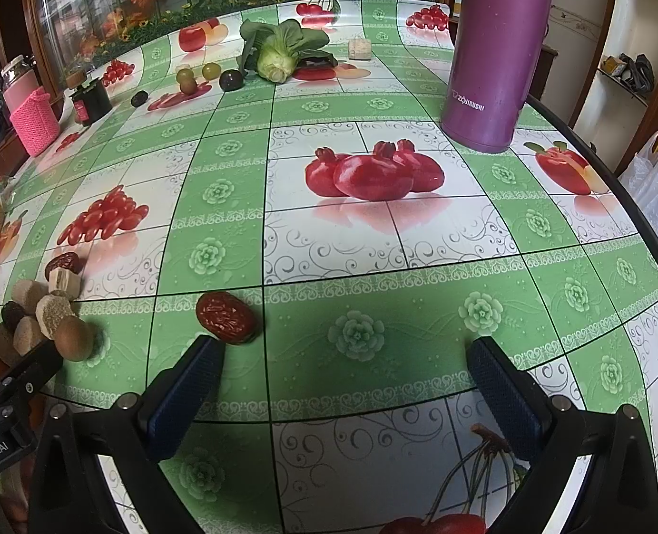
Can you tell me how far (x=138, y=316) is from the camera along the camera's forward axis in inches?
4.83

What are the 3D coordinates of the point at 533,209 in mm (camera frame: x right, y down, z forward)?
(133, -37, 154)

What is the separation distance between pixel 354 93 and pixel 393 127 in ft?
0.241

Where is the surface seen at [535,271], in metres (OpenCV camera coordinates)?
(0.110, 0.003, 0.128)

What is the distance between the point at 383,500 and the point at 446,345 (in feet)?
0.221

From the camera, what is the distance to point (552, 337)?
106mm

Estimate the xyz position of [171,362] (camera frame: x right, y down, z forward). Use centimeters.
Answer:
(-6.9, 4.2, 11.1)

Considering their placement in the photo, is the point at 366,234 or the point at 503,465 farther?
the point at 366,234

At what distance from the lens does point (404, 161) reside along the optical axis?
0.589 feet

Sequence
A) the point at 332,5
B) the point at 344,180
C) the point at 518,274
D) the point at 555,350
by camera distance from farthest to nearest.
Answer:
the point at 332,5 → the point at 344,180 → the point at 518,274 → the point at 555,350

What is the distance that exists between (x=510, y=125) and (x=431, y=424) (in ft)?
0.676

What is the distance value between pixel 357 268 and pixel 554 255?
0.118m

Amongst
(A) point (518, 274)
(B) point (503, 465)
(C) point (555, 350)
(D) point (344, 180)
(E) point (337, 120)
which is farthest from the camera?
(E) point (337, 120)

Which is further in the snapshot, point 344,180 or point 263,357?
point 344,180

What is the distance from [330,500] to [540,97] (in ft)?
5.706

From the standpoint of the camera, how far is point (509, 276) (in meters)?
0.128

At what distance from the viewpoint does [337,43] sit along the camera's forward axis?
1.170 feet

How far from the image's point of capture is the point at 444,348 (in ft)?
0.362

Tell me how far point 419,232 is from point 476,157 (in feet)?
0.314

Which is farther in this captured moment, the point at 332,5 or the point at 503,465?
the point at 332,5

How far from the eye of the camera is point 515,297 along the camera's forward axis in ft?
0.396

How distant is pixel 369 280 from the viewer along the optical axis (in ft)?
0.430

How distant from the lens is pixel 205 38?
0.340 m
